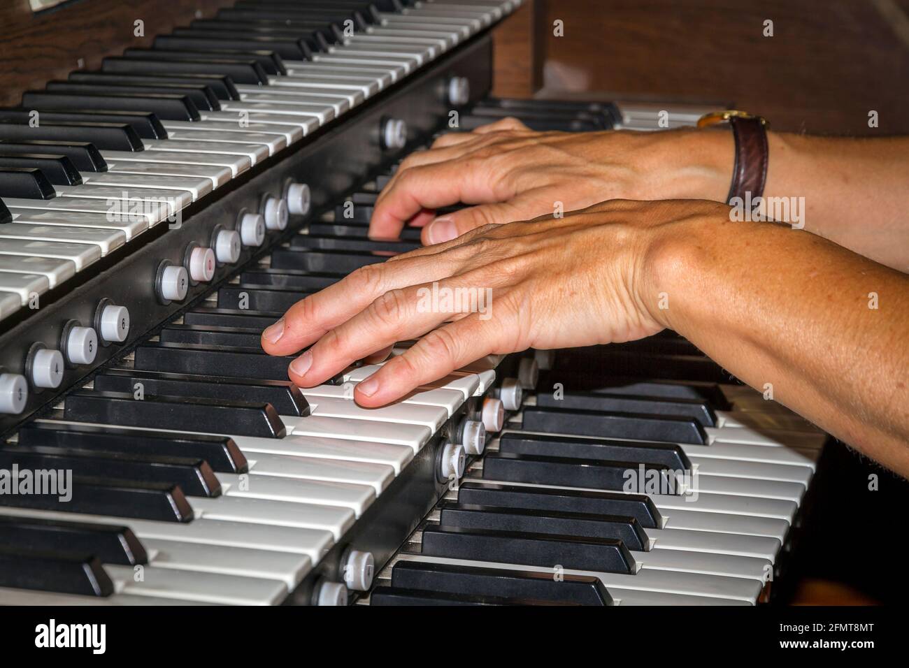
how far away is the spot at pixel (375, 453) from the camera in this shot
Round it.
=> 0.64 metres
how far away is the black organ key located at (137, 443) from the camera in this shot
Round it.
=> 0.63 metres
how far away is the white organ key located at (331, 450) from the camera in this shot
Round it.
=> 0.64 metres
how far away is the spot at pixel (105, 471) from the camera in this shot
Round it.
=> 0.61 metres
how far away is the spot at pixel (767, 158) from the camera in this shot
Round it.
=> 0.86 metres
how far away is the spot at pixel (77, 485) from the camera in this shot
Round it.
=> 0.60 metres
